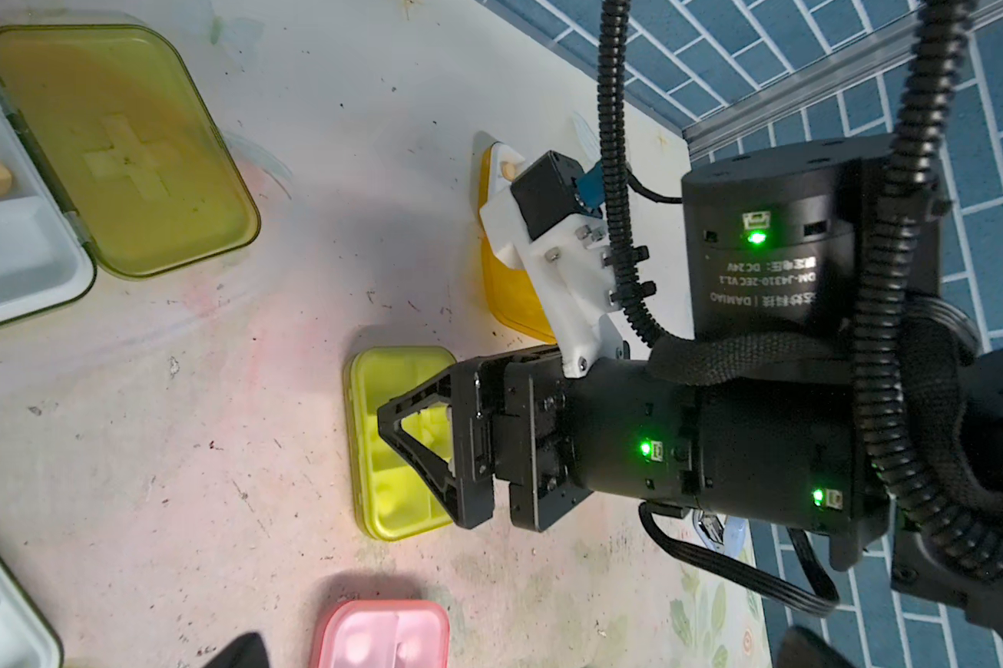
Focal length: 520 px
How far into the scene is the yellow-green lid at 121,133, counting from the camera?
[A] 22.6 cm [B] 95.0 cm [C] 46.4 cm
A

From this photo, how wide is the yellow-green lid at 121,133?
[A] 7.3 cm [B] 4.7 cm [C] 3.1 cm
A

